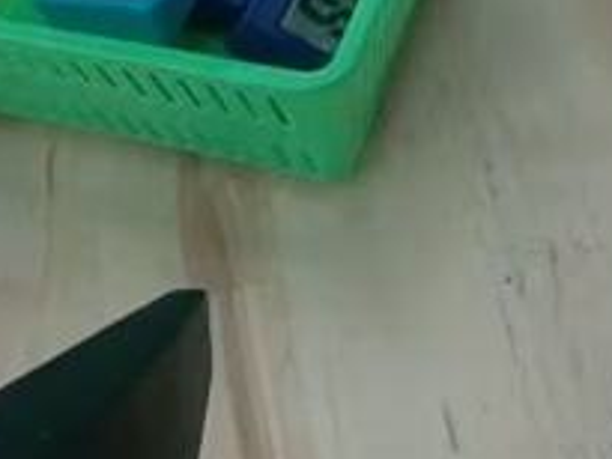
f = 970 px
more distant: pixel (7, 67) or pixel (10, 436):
pixel (7, 67)
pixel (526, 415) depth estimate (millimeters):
195
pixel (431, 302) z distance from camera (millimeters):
213
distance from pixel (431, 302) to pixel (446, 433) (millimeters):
29
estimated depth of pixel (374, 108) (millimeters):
228
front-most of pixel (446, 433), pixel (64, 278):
pixel (446, 433)
